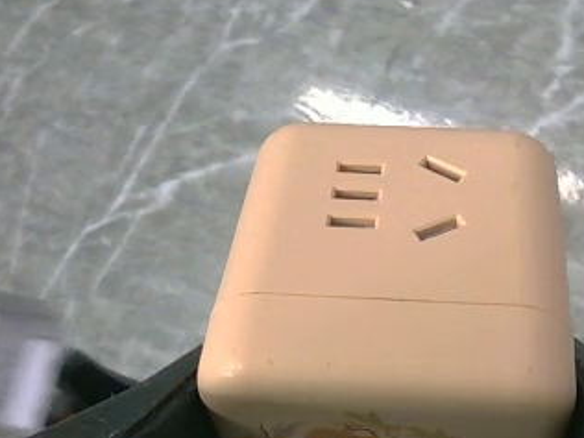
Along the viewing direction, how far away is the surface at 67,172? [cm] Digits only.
51.1
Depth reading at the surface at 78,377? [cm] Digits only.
33.9
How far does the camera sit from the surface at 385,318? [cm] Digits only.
10.7
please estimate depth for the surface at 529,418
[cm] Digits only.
9.9
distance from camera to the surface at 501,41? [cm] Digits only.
37.3
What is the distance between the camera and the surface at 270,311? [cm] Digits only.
11.2
